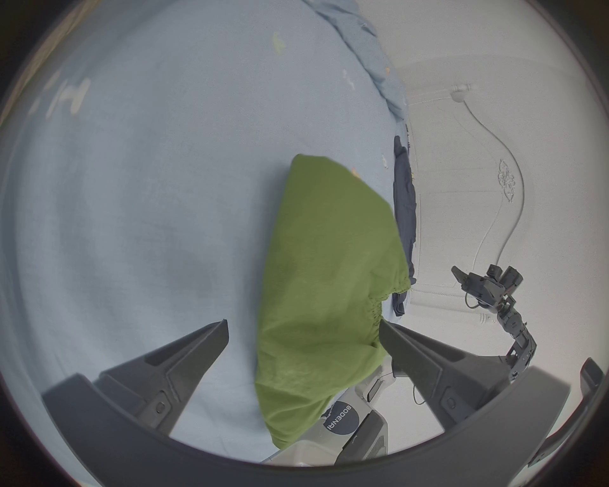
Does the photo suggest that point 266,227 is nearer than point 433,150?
Yes

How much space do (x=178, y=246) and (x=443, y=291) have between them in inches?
40.13

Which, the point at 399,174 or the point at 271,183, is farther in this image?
the point at 399,174

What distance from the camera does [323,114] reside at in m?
0.186

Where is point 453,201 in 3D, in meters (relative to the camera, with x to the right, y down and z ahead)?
(0.778, -0.221, 0.661)

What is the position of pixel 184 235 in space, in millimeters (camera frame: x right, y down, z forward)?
(-73, -5, 87)

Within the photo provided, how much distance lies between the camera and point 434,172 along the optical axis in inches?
28.58

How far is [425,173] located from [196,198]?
1.085m

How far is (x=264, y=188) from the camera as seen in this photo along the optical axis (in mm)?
129

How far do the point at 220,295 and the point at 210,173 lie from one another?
8.4 cm

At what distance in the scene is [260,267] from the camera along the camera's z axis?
0.424 feet

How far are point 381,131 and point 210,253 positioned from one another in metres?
0.522

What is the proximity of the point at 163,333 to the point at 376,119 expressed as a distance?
578mm

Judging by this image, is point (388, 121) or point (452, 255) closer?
point (388, 121)

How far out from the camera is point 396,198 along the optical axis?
18.59 inches

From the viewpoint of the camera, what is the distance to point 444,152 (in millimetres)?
676

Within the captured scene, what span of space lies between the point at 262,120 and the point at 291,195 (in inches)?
3.10

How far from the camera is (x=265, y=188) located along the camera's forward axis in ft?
0.425

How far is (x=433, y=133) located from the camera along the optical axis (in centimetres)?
71.0

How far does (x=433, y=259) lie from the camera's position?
2.379 feet

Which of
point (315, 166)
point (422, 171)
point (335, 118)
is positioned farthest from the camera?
point (422, 171)

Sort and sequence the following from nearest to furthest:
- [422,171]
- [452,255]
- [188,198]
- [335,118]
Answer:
[188,198] < [335,118] < [452,255] < [422,171]

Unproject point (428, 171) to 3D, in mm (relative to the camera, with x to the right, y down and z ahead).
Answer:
(708, -417, 752)
